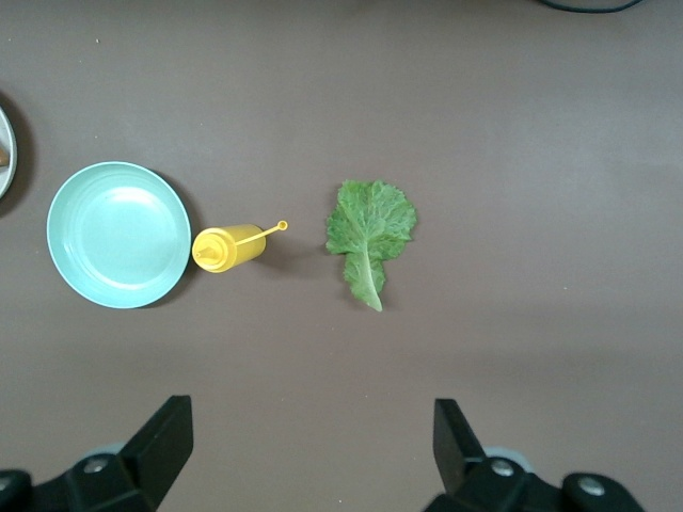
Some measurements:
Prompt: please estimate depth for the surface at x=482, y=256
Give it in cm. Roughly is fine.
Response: roughly 56 cm

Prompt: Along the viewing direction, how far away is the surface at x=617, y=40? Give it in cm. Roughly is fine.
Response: roughly 53 cm

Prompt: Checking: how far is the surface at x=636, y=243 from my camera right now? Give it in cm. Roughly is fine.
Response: roughly 55 cm

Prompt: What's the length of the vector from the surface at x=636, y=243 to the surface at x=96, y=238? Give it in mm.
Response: roughly 742 mm

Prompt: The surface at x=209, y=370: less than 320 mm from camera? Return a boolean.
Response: false

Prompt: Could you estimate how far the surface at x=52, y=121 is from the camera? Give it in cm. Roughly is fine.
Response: roughly 56 cm

